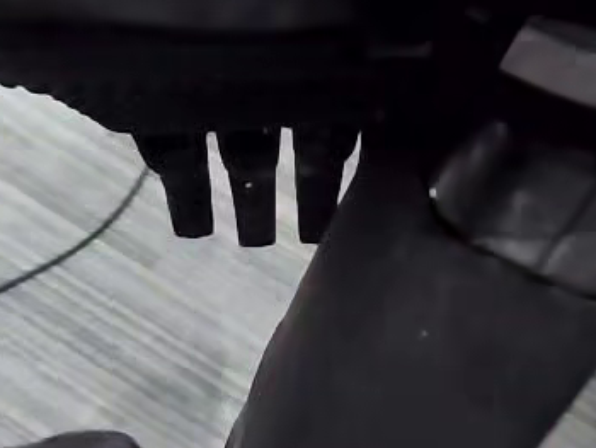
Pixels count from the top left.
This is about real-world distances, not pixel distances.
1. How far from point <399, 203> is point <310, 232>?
roughly 0.065 metres
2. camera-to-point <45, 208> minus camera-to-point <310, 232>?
roughly 0.461 metres
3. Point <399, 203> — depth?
roughly 0.097 metres
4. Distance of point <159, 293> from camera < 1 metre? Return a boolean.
true
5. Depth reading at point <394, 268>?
roughly 0.100 metres
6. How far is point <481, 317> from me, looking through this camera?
roughly 0.095 metres
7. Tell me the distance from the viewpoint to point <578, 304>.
roughly 0.089 metres
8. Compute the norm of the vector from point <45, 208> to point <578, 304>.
roughly 0.640 metres
